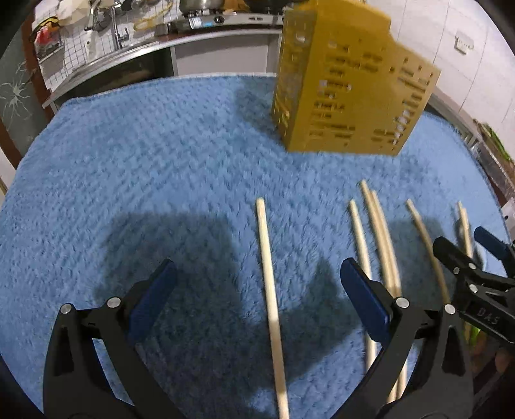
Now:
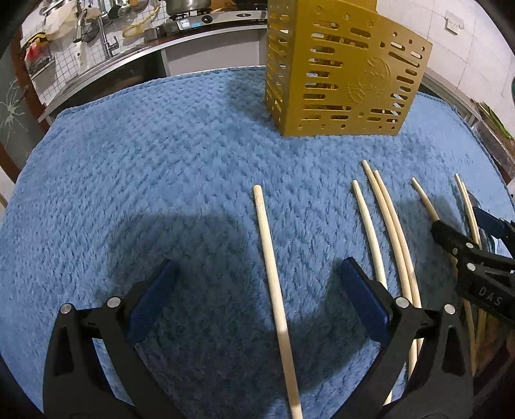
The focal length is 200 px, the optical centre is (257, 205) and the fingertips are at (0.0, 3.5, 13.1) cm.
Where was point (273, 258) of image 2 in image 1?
[271, 269]
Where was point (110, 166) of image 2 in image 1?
[115, 164]
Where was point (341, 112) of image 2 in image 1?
[345, 131]
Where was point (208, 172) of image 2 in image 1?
[213, 181]
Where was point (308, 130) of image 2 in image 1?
[311, 146]
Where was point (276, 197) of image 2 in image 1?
[277, 211]
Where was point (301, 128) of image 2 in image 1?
[305, 144]
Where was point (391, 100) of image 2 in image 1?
[394, 123]
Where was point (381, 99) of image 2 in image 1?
[385, 121]
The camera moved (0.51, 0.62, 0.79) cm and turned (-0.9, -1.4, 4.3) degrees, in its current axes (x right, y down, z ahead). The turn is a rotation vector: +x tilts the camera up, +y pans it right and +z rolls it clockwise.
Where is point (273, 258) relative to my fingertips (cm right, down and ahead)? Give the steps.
Match in image 1: (271, 269)
Lens distortion: small
Without the rotation = (271, 269) rotated by (0.9, 1.4, -4.3) degrees = (280, 264)
Shift in x = 280 − 273 = 7 px, too small to triangulate
Depth by eye ≈ 11.2 cm
Right of the camera = (x − centre x) × depth / focal length = (273 − 257) × 11.2 / 200 = 0.9 cm
Down from the camera = (y − centre y) × depth / focal length = (258 − 205) × 11.2 / 200 = 3.0 cm
From the fingertips = (right, down, depth) − fingertips = (0.9, 3.0, 11.2) − (0.0, 3.5, 13.1) = (0.9, -0.5, -1.9) cm
Is that point where the fingertips would close? yes
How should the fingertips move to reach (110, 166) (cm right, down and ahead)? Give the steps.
Match in image 1: (115, 164)
Lens distortion: too large to triangulate
Depth by eye ≈ 15.6 cm
Right of the camera ≈ -14.6 cm
Down from the camera ≈ -3.9 cm
From the fingertips = (right, down, depth) − fingertips = (-14.6, -3.9, 15.6) − (0.0, 3.5, 13.1) = (-14.6, -7.4, 2.5) cm
Is that point where the fingertips would close? no
